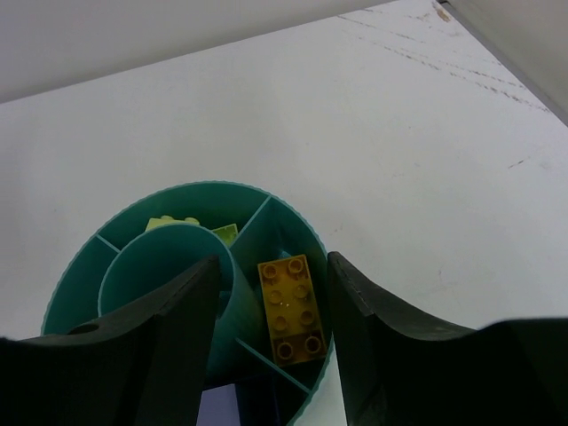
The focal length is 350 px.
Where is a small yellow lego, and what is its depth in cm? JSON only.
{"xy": [290, 305], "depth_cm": 21.0}
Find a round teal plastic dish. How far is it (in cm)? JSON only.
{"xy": [122, 255], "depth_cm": 16.5}
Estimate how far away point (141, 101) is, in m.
0.406
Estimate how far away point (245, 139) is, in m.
0.356
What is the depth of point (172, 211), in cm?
22.6
